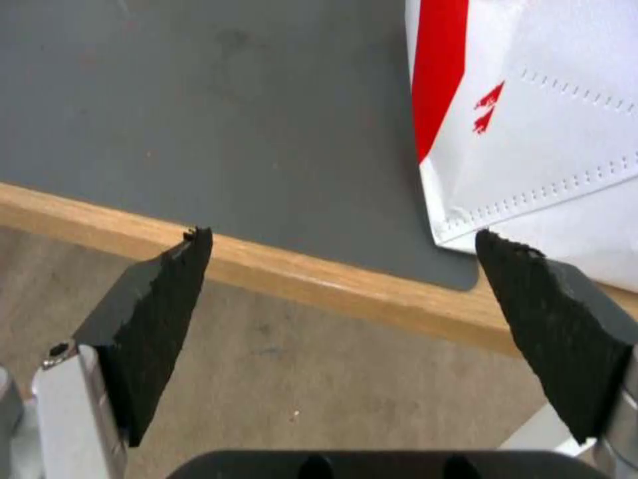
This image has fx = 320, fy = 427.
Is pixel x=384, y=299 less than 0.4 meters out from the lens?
Yes

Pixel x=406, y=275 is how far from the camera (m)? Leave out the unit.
0.230

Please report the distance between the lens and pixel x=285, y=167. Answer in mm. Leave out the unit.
275

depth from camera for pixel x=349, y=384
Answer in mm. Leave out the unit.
950

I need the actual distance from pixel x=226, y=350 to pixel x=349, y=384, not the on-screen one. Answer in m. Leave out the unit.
0.368

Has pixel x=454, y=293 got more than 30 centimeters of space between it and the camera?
No

